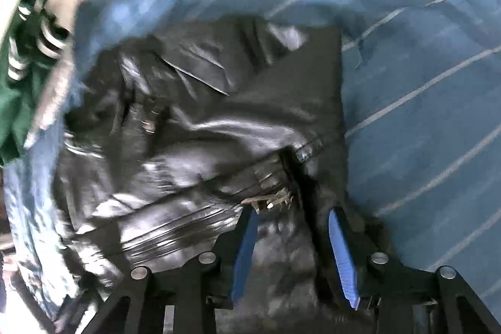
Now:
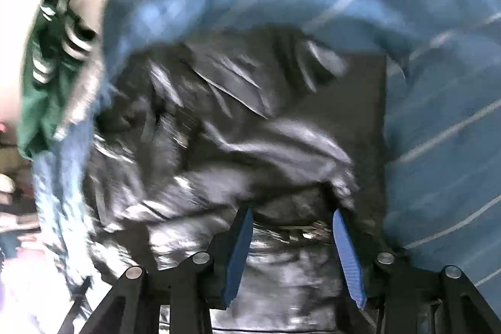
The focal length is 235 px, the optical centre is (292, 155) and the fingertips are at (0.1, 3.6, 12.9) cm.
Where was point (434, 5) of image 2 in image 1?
out of view
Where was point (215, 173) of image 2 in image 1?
[181, 156]
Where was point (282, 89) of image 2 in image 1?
[245, 67]
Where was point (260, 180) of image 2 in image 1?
[224, 156]
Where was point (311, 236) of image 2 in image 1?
[275, 204]
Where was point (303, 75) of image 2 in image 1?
[264, 53]
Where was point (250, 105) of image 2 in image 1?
[215, 86]
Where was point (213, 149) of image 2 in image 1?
[179, 132]
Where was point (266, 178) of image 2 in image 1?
[229, 153]
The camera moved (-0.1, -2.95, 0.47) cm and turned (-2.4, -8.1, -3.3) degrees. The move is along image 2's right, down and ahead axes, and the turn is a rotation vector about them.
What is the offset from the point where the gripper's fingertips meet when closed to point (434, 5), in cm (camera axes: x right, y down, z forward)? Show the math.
In image 1: out of view, so can't triangulate
Depth by eye ≈ 13.8 cm
Right of the camera ≈ 11.8 cm
Down from the camera ≈ -12.6 cm
Offset = (right, down, depth) - fingertips = (11.8, -12.6, 13.8) - (0.1, 3.6, 12.9) = (11.7, -16.2, 0.9) cm
Would the fingertips close on that exact spot? no
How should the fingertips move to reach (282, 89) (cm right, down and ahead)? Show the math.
In image 1: (245, 67)
Lens distortion: too large to triangulate
Depth by eye ≈ 17.0 cm
Right of the camera ≈ -0.7 cm
Down from the camera ≈ -5.0 cm
Offset = (right, down, depth) - fingertips = (-0.7, -5.0, 17.0) - (0.1, 3.6, 12.9) = (-0.8, -8.6, 4.1) cm
Would the fingertips close on that exact spot? no
